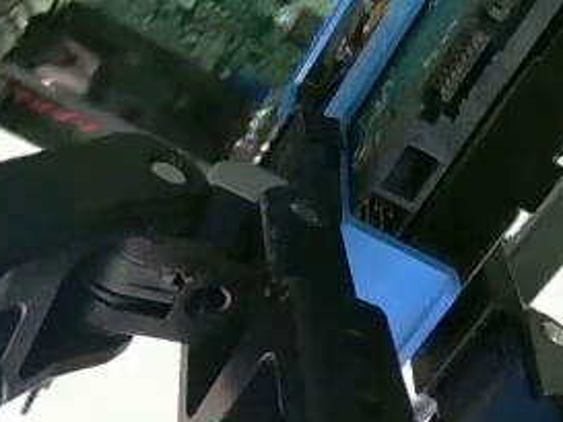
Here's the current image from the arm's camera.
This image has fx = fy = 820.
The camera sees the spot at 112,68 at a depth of 14.2 in.
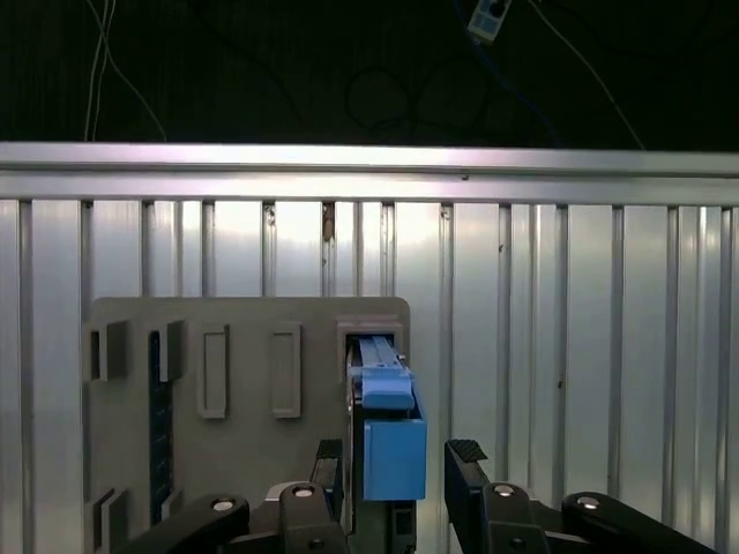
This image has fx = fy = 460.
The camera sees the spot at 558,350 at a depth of 12.5 in.
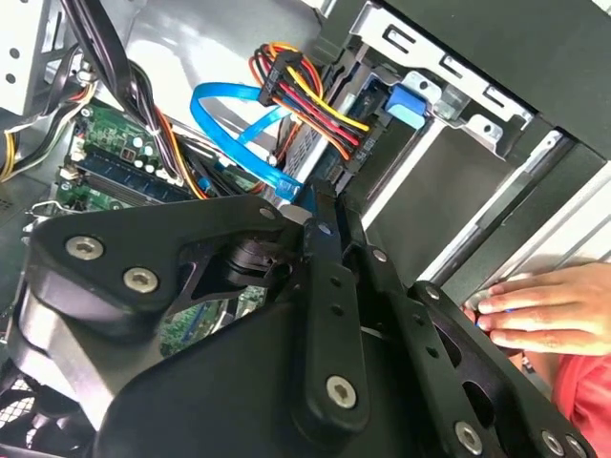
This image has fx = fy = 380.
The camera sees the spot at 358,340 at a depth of 3.0 in.
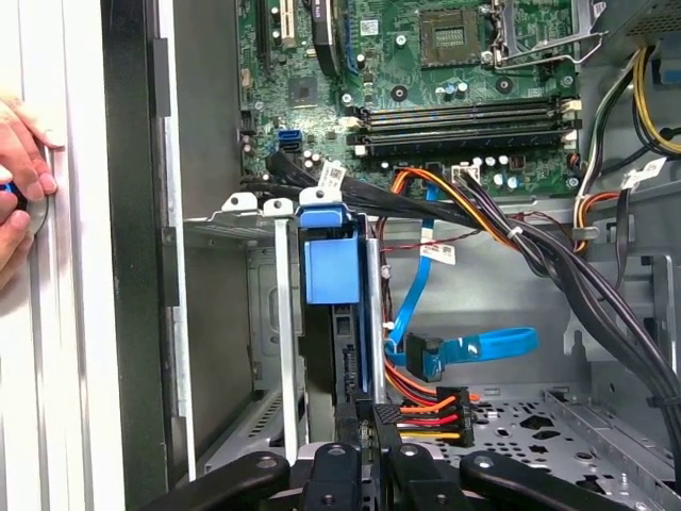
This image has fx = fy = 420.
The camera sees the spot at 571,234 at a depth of 11.9 in.
